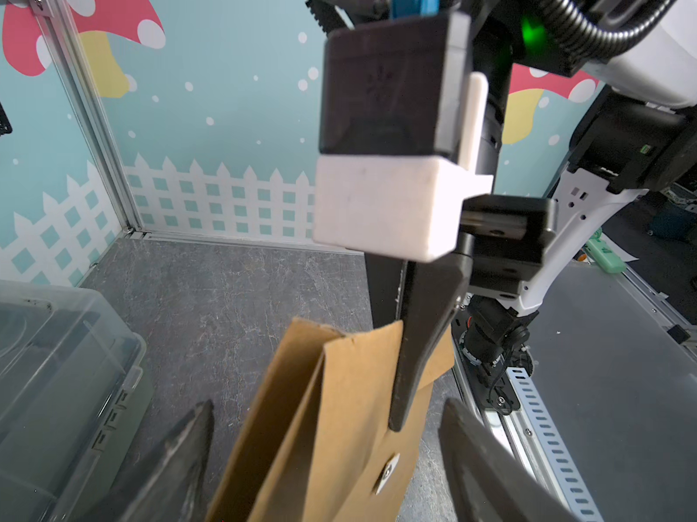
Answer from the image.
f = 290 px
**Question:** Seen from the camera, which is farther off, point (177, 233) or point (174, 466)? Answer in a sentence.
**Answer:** As for point (177, 233) and point (174, 466), the farther away is point (177, 233).

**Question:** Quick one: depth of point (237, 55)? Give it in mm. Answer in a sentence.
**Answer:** Seen from the camera, point (237, 55) lies at a depth of 506 millimetres.

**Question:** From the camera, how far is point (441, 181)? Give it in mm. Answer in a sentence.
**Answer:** Measured from the camera, point (441, 181) is 61 millimetres away.

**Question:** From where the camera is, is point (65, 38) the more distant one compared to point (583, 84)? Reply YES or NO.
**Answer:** NO

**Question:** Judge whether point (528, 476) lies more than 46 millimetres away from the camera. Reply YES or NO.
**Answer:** YES

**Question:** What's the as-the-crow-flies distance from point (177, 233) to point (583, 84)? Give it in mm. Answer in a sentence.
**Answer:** The segment joining point (177, 233) and point (583, 84) has a length of 916 millimetres.

